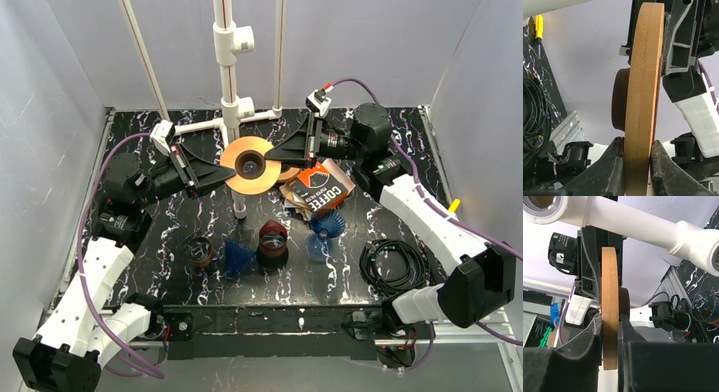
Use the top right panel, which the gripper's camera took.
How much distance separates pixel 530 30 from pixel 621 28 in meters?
0.255

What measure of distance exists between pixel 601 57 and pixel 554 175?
1.228 ft

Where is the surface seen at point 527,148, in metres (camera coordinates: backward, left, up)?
(-0.625, 0.218, -0.117)

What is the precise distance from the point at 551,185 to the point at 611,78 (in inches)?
14.32

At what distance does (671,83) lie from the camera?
0.368 meters

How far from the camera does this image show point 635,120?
11.2 centimetres

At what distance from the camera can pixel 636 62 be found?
115 mm

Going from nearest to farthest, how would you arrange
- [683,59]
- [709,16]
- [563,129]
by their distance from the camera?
1. [683,59]
2. [709,16]
3. [563,129]

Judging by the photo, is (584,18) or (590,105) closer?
(584,18)

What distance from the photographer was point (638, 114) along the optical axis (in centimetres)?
11.2

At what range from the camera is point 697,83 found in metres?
0.382

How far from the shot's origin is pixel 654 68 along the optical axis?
0.113 m

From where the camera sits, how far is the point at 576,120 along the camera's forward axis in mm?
907

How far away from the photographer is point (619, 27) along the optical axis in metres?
0.771

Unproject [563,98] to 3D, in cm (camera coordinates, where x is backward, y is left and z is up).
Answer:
(-87.8, 18.6, -0.2)

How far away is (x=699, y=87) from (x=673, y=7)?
0.188m

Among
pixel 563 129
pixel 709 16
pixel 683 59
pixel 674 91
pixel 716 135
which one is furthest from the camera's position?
pixel 563 129

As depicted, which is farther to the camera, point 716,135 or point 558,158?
point 558,158

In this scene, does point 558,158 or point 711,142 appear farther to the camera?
point 558,158

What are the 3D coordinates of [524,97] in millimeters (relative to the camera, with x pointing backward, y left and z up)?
(-664, 235, 2)

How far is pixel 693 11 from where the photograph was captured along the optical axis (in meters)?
0.254

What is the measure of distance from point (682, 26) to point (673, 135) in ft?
2.093

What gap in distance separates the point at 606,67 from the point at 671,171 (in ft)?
2.434
